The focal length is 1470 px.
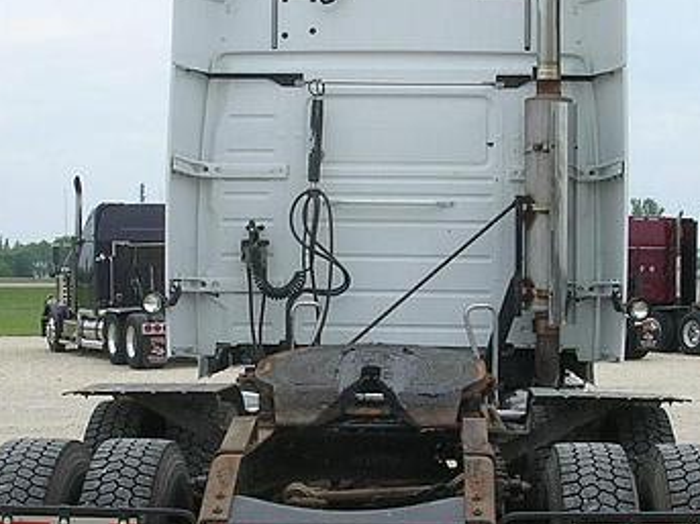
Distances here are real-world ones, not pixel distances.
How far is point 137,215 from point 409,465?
21.7m

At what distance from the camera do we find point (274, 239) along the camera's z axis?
24.4 feet

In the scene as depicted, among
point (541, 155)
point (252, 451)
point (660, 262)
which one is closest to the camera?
point (252, 451)

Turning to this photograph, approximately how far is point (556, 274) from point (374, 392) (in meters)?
1.74

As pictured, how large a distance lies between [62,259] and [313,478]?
964 inches

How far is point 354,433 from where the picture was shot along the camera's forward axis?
5.52 metres

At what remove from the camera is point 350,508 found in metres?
5.07

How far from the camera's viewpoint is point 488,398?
19.9 feet

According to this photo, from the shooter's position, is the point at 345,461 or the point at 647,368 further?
the point at 647,368

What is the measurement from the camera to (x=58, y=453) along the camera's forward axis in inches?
200

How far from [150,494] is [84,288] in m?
22.9

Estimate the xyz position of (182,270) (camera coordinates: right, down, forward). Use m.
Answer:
(-0.85, 0.04, 7.46)

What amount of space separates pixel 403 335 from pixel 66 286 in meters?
22.1

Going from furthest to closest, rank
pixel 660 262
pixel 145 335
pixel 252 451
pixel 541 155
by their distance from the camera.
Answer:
pixel 660 262
pixel 145 335
pixel 541 155
pixel 252 451

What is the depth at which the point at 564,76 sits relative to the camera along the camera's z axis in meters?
7.49

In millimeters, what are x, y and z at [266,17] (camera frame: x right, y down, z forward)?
(-424, -1239, 7549)

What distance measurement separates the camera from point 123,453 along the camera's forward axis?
5.15 meters

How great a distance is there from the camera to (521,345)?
7.23 m

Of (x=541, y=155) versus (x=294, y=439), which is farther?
(x=541, y=155)

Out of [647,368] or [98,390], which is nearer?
[98,390]

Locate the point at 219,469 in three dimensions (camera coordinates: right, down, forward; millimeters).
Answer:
(-433, 690, 4855)

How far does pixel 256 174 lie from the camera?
7423 millimetres

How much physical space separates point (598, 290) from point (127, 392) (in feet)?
8.41
